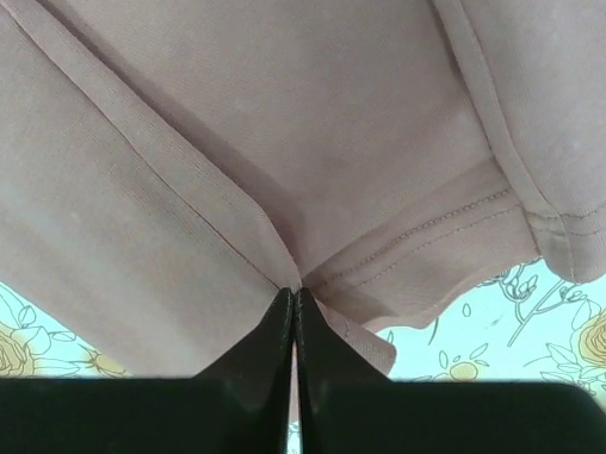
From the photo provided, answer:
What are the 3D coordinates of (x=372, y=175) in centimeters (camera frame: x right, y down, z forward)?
(2.1, -1.6, 14.4)

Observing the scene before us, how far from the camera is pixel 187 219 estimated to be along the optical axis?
14.7 centimetres

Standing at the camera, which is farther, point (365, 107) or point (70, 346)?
point (70, 346)

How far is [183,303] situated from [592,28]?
140 millimetres

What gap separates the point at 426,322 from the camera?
0.548 ft

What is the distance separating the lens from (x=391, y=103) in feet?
0.44

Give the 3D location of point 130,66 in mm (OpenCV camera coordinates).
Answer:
(-48, -45, 130)

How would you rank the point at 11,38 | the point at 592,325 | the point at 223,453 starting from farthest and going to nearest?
the point at 592,325 → the point at 11,38 → the point at 223,453

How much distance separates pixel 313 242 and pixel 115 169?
6.5 centimetres

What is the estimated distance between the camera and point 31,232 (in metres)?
0.15

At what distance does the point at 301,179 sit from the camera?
0.15 meters

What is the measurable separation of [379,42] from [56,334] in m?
0.16

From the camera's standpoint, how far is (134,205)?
0.474ft

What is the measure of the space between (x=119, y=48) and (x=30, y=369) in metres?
0.15

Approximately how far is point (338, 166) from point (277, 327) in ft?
0.19

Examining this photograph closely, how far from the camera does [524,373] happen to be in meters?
0.20

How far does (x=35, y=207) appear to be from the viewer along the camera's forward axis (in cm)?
14.5

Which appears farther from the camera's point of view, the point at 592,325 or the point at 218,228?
the point at 592,325

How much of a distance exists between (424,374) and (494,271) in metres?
0.06

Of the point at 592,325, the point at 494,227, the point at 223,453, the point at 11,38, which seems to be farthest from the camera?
the point at 592,325

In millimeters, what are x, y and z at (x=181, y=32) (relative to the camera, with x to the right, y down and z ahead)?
(-33, -52, 126)

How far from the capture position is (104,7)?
12.2 cm
